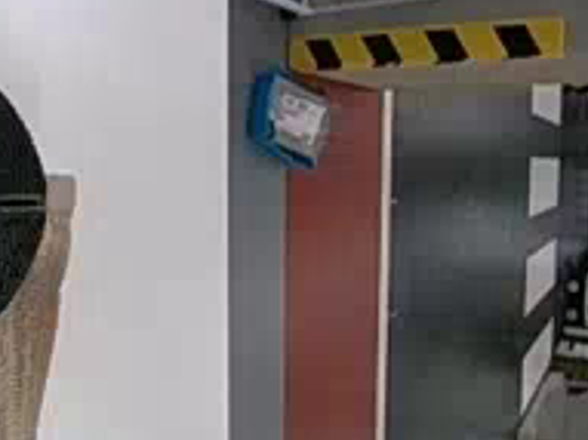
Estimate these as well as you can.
How far apart are the point at (189, 367) and the point at (494, 213) in real space, point to point (m)? 4.78 m
Answer this for the image: the point at (189, 367) closer to the camera than the point at (534, 10)? Write 1 for yes and 0 for no. 1
Depth reading at the point at (494, 213) (m)? 4.91 m
Work out how far the point at (13, 10) is from the point at (534, 10). Answer in m. 1.70 m
Can you measure the point at (518, 207) to the point at (487, 50) (m)? 4.10 m
